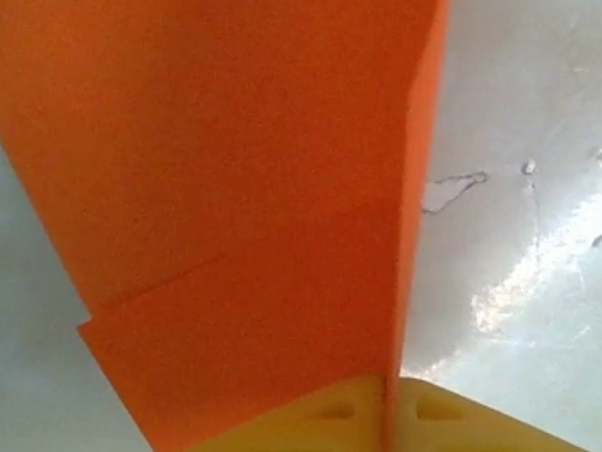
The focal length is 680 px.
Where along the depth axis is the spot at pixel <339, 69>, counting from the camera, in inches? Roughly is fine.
Roughly 4in
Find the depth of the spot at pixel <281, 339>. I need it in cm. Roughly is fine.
Roughly 11cm
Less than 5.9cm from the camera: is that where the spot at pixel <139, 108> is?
No
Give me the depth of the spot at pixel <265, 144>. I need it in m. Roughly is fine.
Roughly 0.10m
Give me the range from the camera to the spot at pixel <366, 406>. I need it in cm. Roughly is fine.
Roughly 8cm
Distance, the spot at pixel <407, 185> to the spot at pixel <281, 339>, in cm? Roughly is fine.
Roughly 3cm
